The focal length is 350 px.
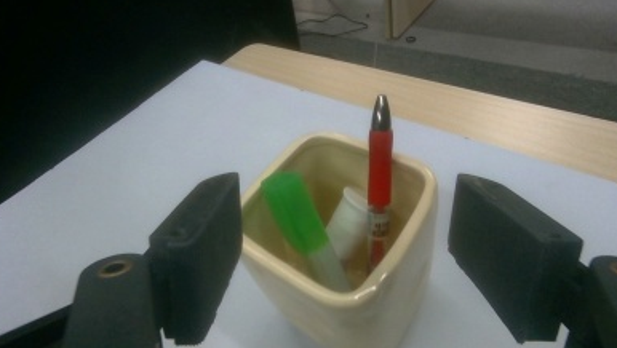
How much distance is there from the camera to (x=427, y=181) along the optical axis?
16.0cm

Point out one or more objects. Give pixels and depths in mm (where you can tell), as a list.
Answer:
- cream cup [339,245]
- green marker [296,216]: 165 mm

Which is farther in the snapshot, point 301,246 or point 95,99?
point 95,99

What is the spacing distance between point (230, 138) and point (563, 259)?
1.182ft

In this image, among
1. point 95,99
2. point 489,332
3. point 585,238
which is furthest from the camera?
point 95,99

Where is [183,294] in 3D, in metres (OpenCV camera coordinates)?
(-0.025, 0.024, 0.068)

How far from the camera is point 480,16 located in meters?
1.745

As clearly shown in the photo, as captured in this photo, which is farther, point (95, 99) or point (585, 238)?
point (95, 99)

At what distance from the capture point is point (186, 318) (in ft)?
0.230

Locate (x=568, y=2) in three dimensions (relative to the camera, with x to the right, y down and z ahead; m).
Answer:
(1.292, -0.856, 1.688)

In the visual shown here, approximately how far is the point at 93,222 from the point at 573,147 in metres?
0.467

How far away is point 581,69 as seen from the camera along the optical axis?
1354 millimetres

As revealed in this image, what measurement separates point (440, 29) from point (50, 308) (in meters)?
1.901

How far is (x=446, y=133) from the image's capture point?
1.090 ft

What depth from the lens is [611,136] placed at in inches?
12.51

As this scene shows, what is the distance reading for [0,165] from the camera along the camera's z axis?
617mm

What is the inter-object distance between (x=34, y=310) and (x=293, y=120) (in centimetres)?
29.1

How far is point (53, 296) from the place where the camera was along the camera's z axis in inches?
11.69
